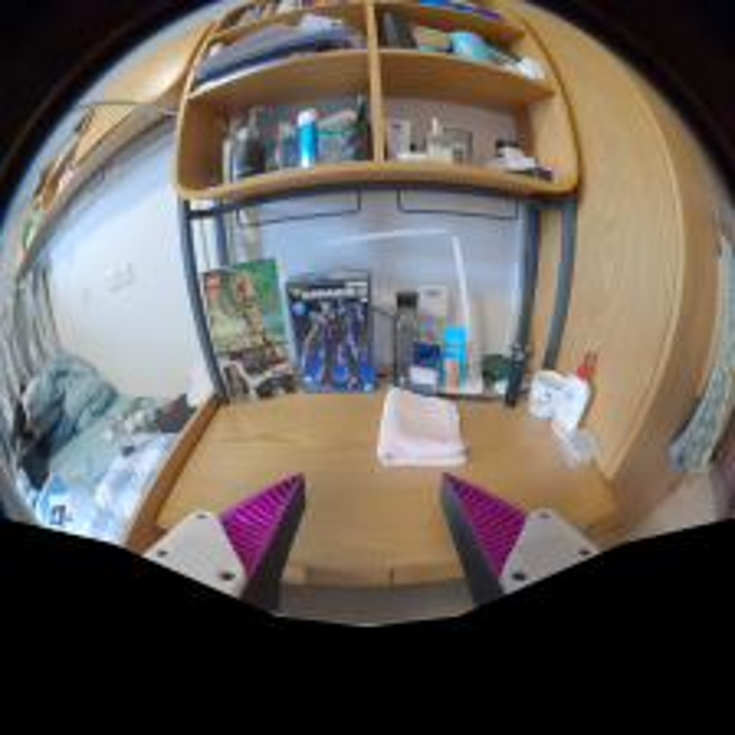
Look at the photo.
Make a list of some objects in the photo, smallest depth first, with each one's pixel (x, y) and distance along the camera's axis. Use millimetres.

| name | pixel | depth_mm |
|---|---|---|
| blue spray can | [306, 142] | 403 |
| white bottle | [575, 395] | 491 |
| pink folded cloth | [415, 431] | 555 |
| small white cup | [546, 385] | 586 |
| robot model box | [244, 300] | 645 |
| robot model box | [329, 313] | 651 |
| blue box | [424, 372] | 672 |
| black cylindrical bottle | [405, 329] | 691 |
| white desk lamp | [474, 382] | 741 |
| dark green container | [493, 365] | 788 |

